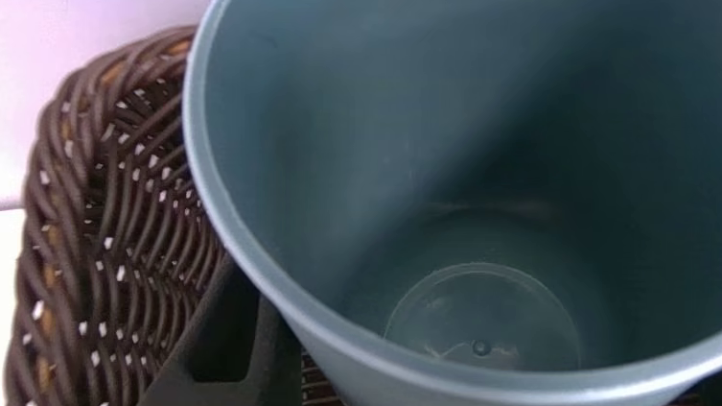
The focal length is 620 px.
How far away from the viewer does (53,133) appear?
0.556 ft

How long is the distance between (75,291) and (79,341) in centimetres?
1.2

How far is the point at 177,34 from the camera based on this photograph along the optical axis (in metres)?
0.177

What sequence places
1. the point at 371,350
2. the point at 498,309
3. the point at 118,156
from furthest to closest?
1. the point at 118,156
2. the point at 498,309
3. the point at 371,350

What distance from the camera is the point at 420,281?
0.159m

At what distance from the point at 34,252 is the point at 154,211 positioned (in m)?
0.036

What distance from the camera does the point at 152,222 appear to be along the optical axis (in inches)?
7.33

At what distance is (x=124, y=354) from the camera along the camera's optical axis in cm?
16.5

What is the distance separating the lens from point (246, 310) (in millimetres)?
102

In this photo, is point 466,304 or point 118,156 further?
point 118,156

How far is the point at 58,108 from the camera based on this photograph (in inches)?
6.79

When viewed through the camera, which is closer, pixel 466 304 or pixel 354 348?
pixel 354 348

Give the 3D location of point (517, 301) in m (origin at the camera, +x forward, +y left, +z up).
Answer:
(0.152, -0.040, -0.025)

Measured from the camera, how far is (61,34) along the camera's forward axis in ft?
0.642

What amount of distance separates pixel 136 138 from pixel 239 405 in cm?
12.0

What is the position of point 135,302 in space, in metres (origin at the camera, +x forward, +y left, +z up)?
(0.173, 0.059, -0.027)

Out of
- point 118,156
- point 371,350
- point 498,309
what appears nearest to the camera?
point 371,350

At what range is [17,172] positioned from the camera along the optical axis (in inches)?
10.68

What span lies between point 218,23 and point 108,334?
0.366 feet

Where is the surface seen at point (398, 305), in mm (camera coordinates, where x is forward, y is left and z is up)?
(159, -10, -26)

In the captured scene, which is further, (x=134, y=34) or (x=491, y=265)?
(x=134, y=34)

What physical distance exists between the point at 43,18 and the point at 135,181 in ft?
0.179

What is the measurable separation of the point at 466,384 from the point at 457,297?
10.6cm
